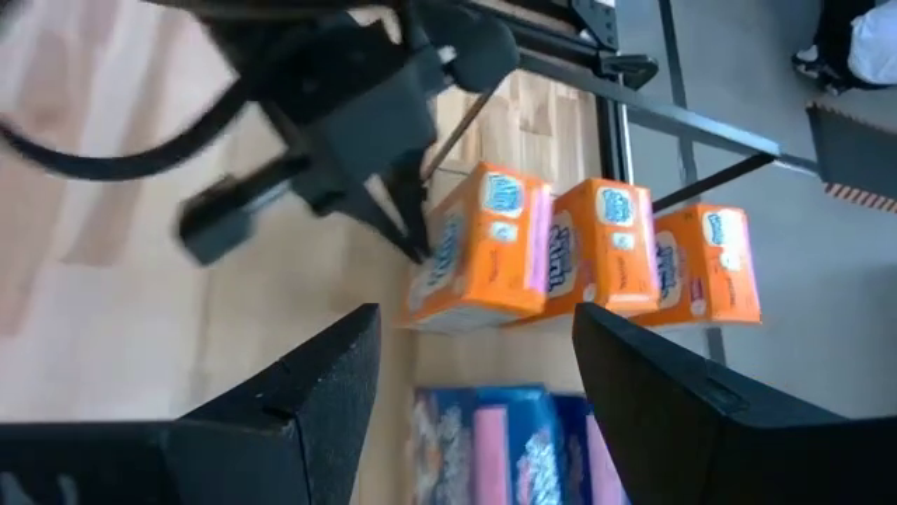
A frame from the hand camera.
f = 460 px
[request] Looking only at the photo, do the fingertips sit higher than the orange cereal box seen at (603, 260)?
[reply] no
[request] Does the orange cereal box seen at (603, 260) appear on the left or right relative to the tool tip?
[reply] right
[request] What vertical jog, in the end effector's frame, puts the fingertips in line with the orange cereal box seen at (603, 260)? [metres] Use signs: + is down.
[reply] 0.033
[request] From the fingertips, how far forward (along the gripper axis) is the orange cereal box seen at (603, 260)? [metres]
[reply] 0.126
